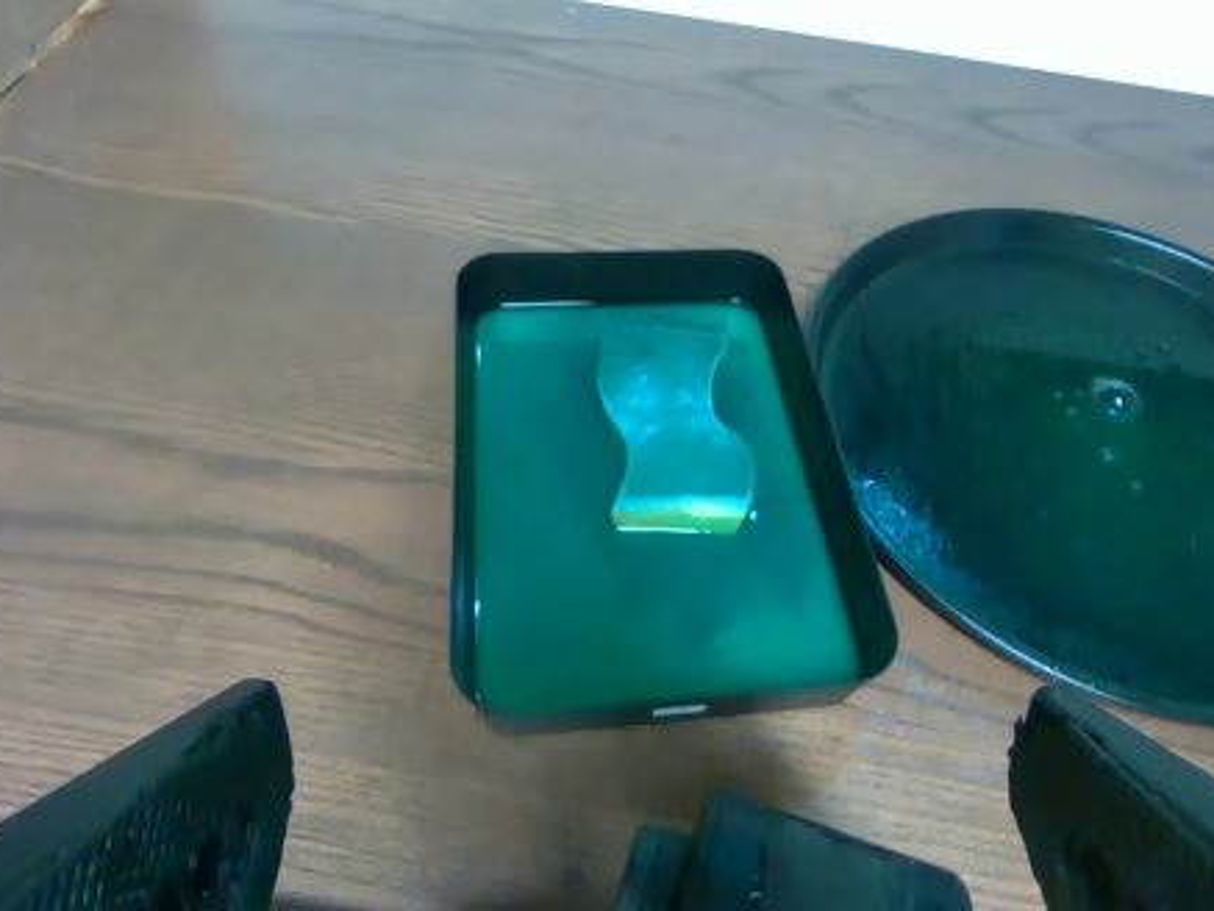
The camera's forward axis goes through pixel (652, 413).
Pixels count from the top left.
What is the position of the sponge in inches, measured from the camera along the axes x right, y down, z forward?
(0.4, 0.3, 18.0)
